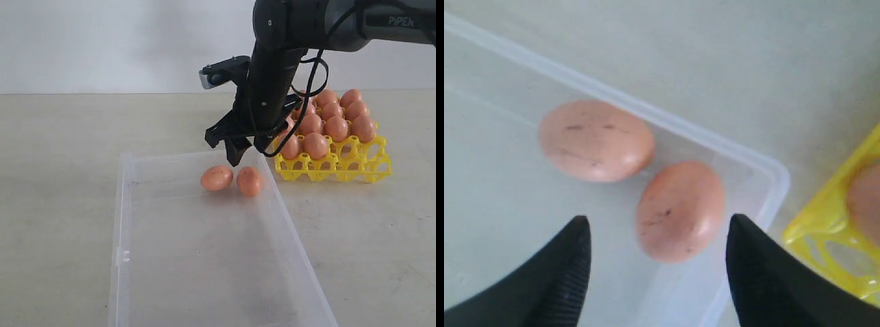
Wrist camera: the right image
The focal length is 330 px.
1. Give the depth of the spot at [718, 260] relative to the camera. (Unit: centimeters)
about 20.7 cm
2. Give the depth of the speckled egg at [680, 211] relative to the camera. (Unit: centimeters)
about 15.9 cm
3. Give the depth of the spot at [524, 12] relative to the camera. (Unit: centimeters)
about 19.5 cm
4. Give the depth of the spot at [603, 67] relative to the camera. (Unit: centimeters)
about 19.8 cm
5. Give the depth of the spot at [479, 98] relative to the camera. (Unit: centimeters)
about 20.2 cm
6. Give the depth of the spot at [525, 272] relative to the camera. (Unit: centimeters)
about 8.1 cm
